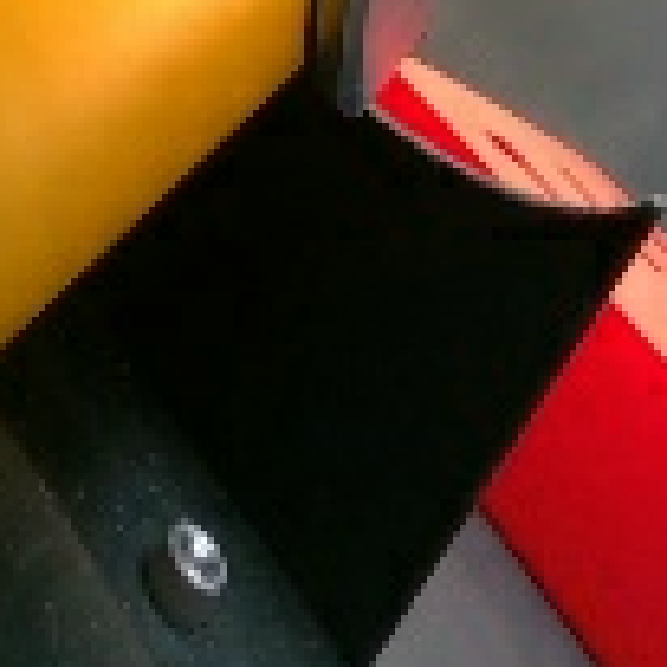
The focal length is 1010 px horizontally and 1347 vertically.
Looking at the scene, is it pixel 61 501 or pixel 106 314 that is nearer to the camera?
pixel 61 501

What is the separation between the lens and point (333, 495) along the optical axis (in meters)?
0.158

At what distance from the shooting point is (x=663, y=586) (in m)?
0.238

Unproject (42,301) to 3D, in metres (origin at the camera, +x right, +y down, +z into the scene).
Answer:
(-0.034, -0.003, 0.116)

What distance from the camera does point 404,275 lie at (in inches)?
5.97

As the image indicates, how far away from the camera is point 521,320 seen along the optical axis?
0.146 m

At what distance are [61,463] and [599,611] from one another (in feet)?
0.477

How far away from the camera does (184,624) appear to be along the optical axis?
0.137m

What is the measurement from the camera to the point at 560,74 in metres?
0.567

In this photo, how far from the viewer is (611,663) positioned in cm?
24.3

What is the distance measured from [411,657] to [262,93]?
8.9cm

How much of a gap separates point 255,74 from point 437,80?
0.180 meters

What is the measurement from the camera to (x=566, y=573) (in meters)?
0.248

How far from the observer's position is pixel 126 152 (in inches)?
4.59

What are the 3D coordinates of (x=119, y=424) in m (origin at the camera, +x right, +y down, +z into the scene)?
(-0.033, 0.010, 0.156)

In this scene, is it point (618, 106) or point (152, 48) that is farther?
point (618, 106)

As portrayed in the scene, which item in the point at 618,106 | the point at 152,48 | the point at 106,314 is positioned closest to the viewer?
the point at 152,48

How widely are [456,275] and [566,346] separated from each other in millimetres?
17

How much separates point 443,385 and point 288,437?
26 millimetres

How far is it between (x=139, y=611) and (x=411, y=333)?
0.161 ft

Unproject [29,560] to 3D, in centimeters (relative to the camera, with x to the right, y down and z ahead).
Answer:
(-3.7, 2.1, 12.5)

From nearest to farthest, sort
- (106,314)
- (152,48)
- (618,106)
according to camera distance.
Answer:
(152,48) → (106,314) → (618,106)

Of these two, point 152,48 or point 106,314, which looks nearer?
point 152,48
